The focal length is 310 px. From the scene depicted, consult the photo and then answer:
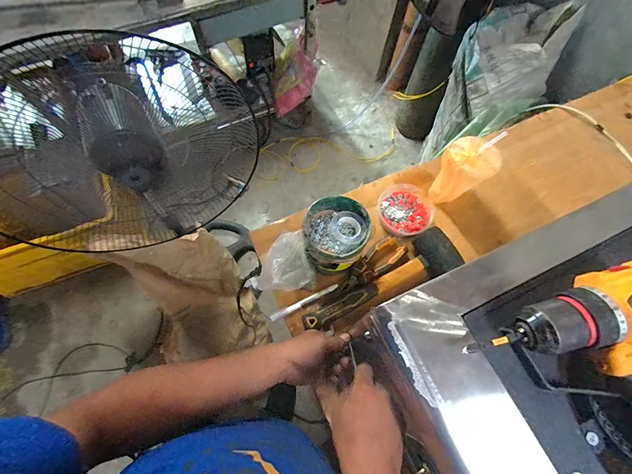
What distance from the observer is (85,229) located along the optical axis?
1088 millimetres

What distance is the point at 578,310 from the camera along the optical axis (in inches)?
10.05

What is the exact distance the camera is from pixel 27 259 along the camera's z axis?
3.661 ft

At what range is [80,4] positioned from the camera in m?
1.03

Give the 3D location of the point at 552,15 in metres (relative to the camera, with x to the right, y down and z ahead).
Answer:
(0.742, -0.695, 0.967)

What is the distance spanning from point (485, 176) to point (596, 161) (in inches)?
15.38

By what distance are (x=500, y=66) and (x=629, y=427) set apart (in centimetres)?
106.1

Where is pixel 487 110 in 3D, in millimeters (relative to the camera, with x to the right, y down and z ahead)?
(591, -436, 1064)

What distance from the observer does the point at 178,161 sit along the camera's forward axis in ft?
4.77

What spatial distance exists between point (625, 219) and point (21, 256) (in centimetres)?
157.7

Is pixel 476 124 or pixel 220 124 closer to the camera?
pixel 476 124

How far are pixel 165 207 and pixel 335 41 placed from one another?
1.47 m

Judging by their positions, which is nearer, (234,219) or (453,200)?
(453,200)

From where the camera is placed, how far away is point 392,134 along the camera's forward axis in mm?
1753

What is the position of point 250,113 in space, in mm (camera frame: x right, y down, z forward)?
(-336, -630, 1579)

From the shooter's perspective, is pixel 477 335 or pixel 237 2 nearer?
pixel 477 335

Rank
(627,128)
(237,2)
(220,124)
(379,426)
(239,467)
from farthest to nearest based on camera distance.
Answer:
(220,124) → (237,2) → (627,128) → (379,426) → (239,467)

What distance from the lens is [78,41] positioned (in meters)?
0.42

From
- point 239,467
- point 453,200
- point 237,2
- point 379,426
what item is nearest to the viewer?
point 239,467

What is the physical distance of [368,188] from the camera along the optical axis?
68.9 centimetres

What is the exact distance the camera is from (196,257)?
0.91 metres

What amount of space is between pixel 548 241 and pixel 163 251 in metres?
0.85

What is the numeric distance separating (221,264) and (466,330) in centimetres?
84.4
